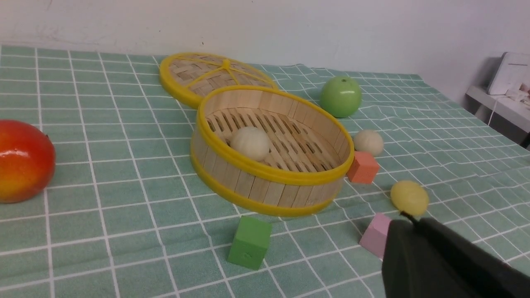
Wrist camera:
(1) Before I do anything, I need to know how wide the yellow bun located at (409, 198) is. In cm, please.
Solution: 5.3 centimeters
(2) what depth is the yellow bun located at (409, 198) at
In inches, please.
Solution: 20.2 inches
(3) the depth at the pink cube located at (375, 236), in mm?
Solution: 434 millimeters
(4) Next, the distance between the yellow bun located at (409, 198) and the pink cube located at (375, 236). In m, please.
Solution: 0.110 meters
